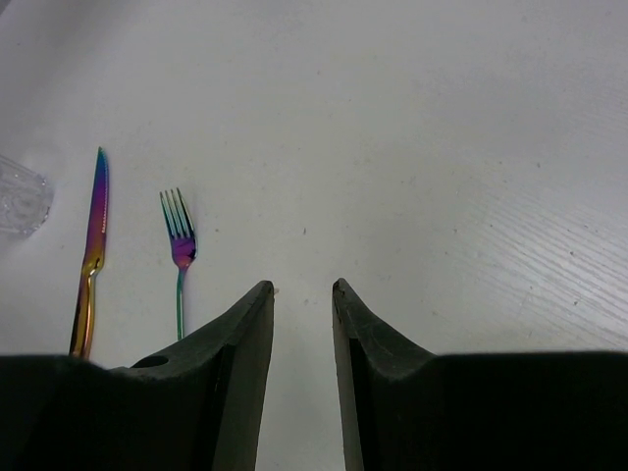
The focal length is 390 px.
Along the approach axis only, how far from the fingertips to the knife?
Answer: 14.5 cm
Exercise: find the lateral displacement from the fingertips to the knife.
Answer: left: 18.8 cm
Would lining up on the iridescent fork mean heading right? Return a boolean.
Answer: false
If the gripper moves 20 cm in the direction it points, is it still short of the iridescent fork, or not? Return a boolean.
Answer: false
